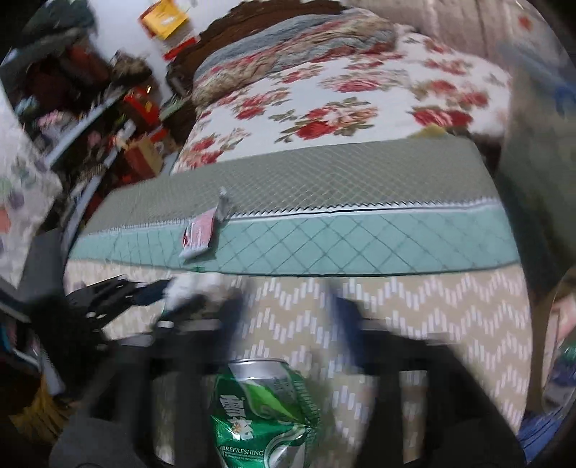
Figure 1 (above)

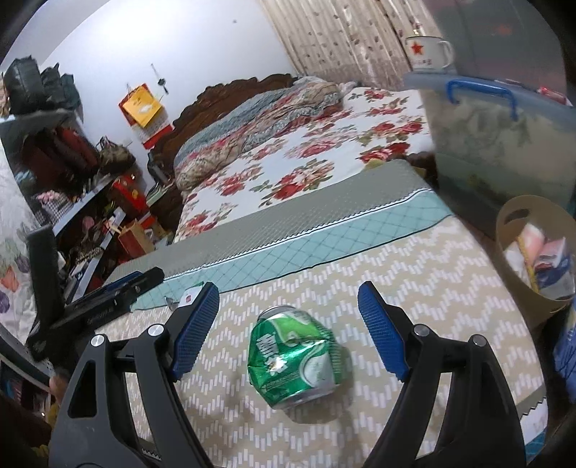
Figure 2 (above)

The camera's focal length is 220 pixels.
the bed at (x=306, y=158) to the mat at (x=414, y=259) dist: 69.1 centimetres
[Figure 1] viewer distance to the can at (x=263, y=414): 11.9 centimetres
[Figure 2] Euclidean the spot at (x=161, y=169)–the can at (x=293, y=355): 238.6 centimetres
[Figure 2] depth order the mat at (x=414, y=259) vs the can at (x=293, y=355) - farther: The mat
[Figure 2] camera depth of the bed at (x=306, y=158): 85.9 centimetres
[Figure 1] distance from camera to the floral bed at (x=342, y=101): 57.4 centimetres
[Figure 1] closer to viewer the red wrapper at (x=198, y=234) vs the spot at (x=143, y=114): The red wrapper at (x=198, y=234)
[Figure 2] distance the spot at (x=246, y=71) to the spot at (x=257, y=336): 248.2 centimetres
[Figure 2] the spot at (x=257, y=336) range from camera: 20.7 centimetres
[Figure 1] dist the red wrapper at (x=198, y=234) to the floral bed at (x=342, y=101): 56.5 centimetres
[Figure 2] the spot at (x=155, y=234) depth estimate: 192.9 centimetres
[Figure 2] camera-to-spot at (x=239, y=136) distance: 148.7 centimetres
